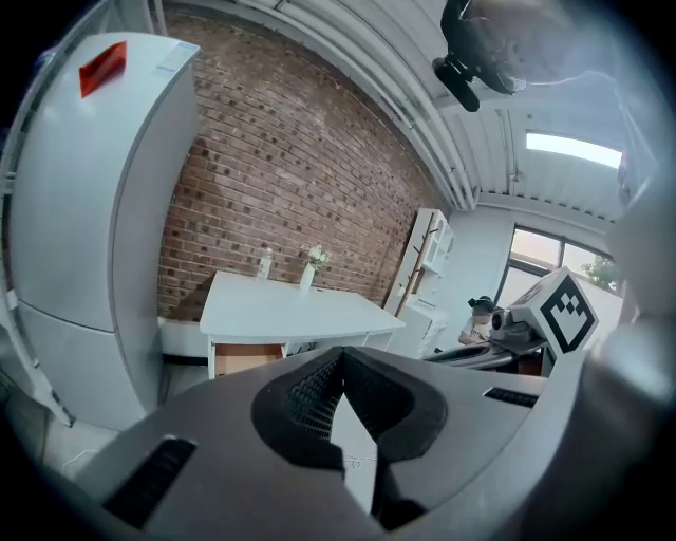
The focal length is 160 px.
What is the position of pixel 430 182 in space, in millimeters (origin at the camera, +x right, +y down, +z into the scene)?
(1249, -1208, 1904)

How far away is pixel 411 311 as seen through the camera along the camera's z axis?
1.592 m

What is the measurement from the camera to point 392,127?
1.256 m

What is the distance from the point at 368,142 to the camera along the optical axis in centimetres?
116.6

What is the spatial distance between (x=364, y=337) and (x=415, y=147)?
207.2 cm

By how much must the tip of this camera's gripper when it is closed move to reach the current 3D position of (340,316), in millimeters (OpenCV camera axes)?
(-9, 219, 781)

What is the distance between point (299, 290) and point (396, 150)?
1641 millimetres

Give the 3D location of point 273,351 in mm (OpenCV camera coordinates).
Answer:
(-311, 380, 656)

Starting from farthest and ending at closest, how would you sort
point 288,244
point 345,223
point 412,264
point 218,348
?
point 412,264
point 345,223
point 288,244
point 218,348

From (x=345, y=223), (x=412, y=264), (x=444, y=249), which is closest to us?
(x=345, y=223)

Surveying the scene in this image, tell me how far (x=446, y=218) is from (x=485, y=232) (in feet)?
2.372

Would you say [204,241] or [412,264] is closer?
[204,241]

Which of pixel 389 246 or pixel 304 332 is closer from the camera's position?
pixel 304 332

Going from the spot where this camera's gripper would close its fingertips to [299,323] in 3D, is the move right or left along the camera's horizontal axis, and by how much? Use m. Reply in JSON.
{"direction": "left", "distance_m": 0.184}

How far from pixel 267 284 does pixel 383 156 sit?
4.916 feet

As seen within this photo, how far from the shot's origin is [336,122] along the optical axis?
37.59 inches

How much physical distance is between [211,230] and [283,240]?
44.6cm

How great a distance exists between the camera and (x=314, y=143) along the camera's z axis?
3.054ft

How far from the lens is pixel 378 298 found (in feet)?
6.163

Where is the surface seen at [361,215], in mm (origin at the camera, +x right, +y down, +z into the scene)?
(184, -474, 1362)

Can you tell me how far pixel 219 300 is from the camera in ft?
1.820

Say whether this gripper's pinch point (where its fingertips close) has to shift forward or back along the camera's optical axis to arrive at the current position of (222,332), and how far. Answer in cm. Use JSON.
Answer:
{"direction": "forward", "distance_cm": 29.8}

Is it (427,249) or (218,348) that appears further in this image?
(427,249)

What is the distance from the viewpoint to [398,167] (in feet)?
4.812

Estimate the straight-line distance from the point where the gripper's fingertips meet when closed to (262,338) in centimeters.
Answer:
51.6

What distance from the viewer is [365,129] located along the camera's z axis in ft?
3.648

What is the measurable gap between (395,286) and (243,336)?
171.8 centimetres
